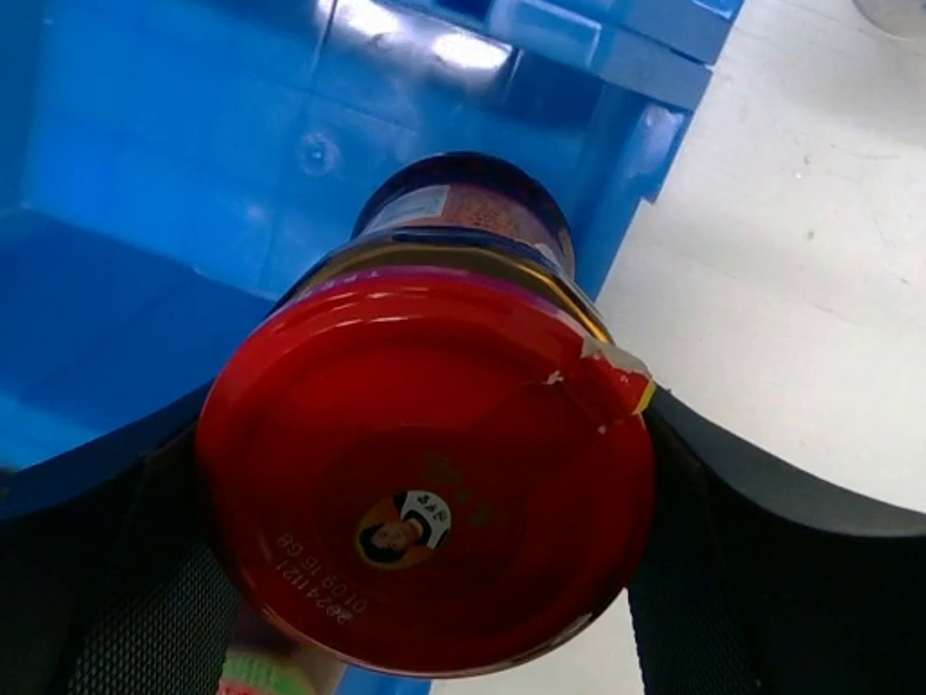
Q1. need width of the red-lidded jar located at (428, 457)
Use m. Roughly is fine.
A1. 0.06 m.

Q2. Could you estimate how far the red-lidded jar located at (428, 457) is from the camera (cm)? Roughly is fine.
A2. 10 cm.

